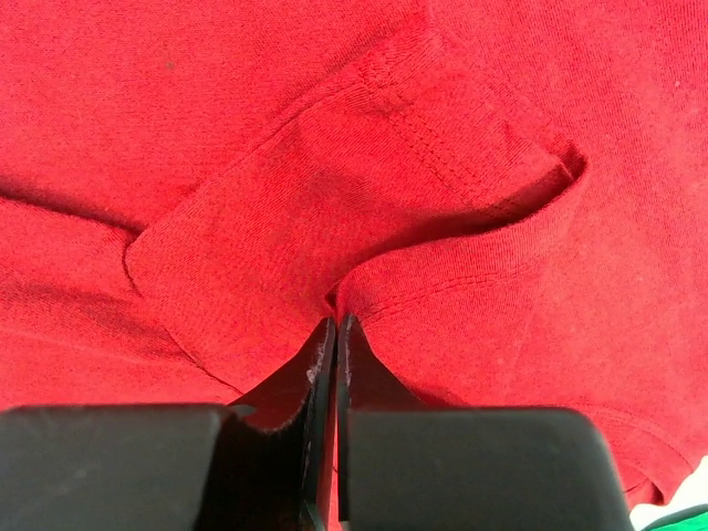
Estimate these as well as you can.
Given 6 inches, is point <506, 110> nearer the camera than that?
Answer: yes
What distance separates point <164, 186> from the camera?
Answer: 5.1 inches
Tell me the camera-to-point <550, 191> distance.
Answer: 5.3 inches
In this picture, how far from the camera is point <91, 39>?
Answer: 4.4 inches
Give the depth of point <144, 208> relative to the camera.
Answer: 5.2 inches
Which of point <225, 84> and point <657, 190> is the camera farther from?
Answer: point <657, 190>
